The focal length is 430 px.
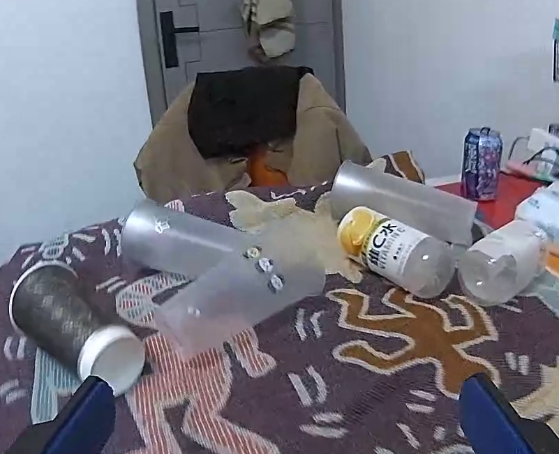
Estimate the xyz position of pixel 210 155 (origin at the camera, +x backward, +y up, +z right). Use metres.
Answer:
(-1.118, 0.189, -0.182)

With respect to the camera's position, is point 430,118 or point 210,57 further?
point 210,57

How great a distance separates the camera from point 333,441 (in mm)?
284

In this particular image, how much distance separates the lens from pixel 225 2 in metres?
1.606

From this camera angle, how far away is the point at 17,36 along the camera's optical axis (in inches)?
52.83

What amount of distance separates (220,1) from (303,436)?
1723 mm

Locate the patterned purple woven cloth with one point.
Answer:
(354,439)

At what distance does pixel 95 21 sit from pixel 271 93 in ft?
3.094

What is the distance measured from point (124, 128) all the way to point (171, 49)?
37.5 centimetres

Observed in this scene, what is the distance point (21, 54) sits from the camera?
137.8cm

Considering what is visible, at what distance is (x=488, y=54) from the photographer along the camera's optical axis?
110.0cm

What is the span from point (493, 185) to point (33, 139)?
5.398 feet

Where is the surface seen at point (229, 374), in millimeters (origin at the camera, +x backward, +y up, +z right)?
(-358, -128, -44)

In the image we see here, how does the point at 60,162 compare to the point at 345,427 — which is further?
the point at 60,162

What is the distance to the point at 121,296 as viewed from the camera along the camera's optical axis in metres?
0.476

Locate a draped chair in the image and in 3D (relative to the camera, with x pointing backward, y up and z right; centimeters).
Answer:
(246, 130), at (-106.9, 24.6, -8.5)

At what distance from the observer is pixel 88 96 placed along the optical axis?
1557 millimetres

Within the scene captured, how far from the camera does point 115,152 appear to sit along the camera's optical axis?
1.693 metres

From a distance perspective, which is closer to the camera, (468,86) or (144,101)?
(468,86)
